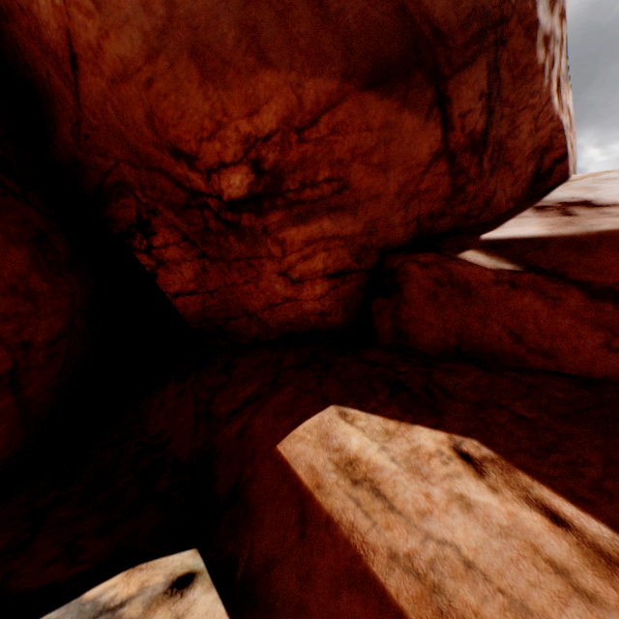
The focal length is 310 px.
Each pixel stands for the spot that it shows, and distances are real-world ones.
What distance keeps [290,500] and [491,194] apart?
253 inches

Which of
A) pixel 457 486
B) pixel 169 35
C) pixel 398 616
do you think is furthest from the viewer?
pixel 169 35

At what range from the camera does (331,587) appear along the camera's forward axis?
2941 millimetres

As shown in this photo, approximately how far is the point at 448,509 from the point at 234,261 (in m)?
5.05

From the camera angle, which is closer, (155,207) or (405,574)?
(405,574)

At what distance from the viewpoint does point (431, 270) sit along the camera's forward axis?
5.23m

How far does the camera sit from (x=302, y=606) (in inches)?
116

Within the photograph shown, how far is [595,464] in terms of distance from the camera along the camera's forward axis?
320 centimetres

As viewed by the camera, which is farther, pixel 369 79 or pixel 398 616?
pixel 369 79

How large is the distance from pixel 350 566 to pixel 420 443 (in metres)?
1.48

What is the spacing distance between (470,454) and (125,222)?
684 centimetres

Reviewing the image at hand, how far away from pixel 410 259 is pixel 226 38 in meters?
4.18

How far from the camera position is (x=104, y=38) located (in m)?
3.95

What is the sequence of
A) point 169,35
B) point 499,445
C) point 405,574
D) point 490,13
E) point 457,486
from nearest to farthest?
1. point 405,574
2. point 457,486
3. point 499,445
4. point 169,35
5. point 490,13

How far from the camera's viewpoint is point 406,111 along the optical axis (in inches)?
185

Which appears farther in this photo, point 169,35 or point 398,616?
point 169,35

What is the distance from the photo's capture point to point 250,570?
11.0ft

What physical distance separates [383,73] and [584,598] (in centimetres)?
611

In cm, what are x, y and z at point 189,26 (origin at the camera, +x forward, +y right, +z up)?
(400, -156, 366)

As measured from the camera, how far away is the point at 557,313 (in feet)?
14.4

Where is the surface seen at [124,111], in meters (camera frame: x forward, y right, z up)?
(4.69, -2.81, 3.00)

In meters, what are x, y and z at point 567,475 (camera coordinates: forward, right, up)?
(3.18, 2.65, -1.71)

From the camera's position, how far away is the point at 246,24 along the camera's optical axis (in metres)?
4.08
